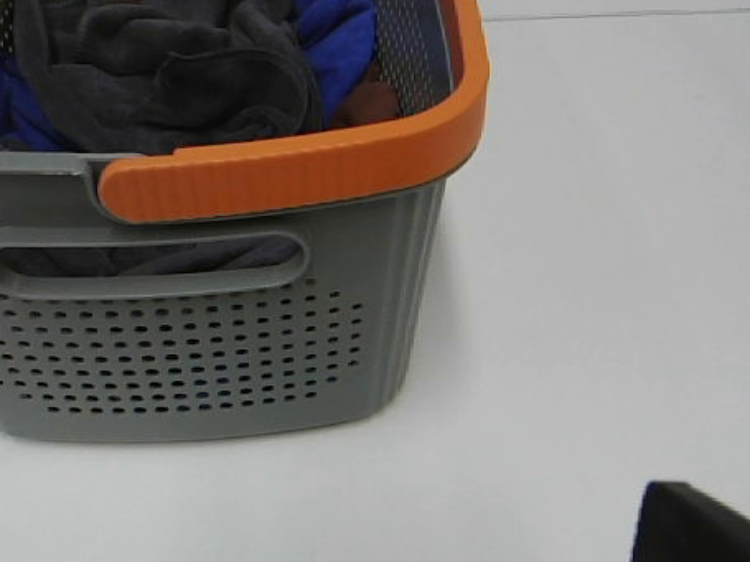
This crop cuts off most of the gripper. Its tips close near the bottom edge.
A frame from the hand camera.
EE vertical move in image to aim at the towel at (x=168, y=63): Up
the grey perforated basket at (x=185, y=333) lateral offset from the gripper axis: 51 millimeters to the left
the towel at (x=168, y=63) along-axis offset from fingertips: 399 millimeters
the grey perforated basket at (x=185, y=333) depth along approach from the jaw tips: 221 millimeters
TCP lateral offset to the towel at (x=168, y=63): 78 millimeters to the left
